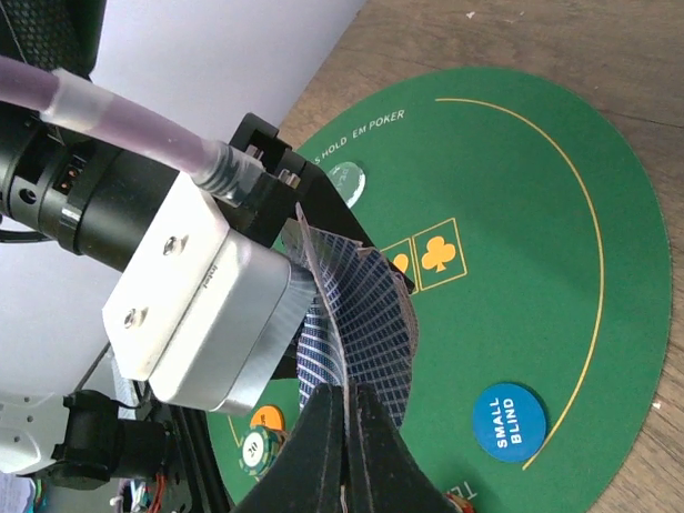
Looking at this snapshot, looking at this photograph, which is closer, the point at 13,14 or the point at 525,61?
the point at 13,14

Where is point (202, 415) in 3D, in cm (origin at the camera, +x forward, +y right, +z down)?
(52.0, -16.9, 19.2)

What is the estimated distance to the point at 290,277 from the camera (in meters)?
0.104

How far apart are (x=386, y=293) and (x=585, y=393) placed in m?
0.215

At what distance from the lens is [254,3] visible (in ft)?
1.989

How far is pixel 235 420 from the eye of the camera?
1.528 feet

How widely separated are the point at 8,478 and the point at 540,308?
0.941 meters

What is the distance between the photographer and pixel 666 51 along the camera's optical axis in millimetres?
312

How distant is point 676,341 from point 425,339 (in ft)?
0.535

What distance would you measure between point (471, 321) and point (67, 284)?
2.109ft

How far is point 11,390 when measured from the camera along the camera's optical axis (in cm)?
73.4

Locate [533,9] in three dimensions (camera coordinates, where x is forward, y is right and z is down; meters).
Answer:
(0.408, 0.182, -0.235)

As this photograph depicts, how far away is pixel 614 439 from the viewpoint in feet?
0.816

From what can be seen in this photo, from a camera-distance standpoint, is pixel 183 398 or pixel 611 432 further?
pixel 611 432

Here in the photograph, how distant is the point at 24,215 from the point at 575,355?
0.992 ft

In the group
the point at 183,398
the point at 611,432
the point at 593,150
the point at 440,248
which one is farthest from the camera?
the point at 440,248

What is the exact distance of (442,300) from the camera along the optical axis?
35.5cm

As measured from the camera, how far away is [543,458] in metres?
0.268

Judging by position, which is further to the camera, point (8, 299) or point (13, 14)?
point (8, 299)

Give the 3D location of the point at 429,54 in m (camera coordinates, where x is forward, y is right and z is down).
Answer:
(0.481, 0.097, -0.225)

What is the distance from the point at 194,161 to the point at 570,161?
314 millimetres

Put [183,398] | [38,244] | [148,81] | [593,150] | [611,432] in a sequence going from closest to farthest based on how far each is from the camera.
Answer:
[183,398], [611,432], [593,150], [148,81], [38,244]

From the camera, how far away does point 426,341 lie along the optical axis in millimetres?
351
